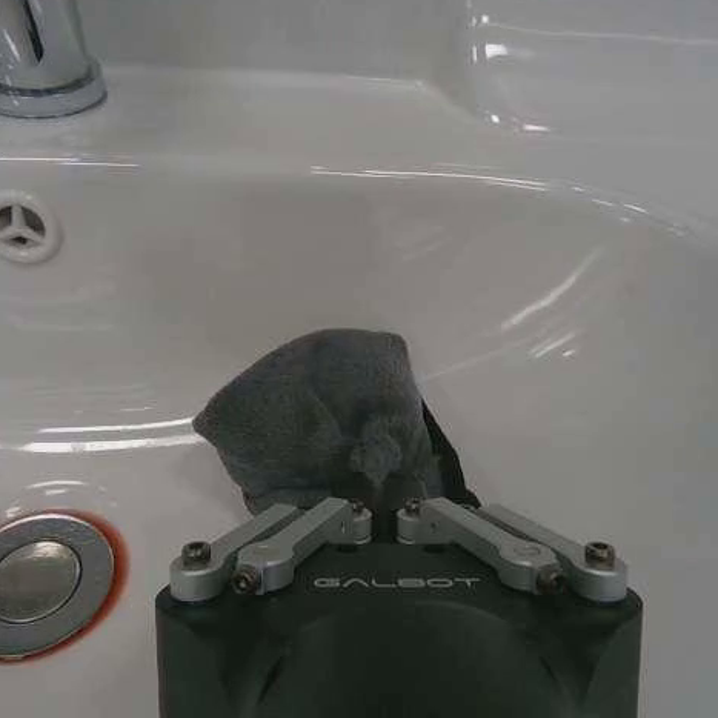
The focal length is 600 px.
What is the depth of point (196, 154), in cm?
24.0
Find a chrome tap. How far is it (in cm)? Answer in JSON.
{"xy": [37, 71], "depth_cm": 24.0}
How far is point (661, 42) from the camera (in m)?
0.298
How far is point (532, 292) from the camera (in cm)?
25.9
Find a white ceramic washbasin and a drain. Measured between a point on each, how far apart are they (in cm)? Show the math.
White ceramic washbasin: at (105, 340), depth ≈ 26.0 cm
Drain: at (20, 229), depth ≈ 23.3 cm
Gap across the image ≈ 4.8 cm
Depth gap = 26.0 - 23.3 = 2.7 cm
Straight-line distance = sqrt(gap across the image^2 + depth gap^2) = sqrt(4.8^2 + 2.7^2) = 5.5 cm
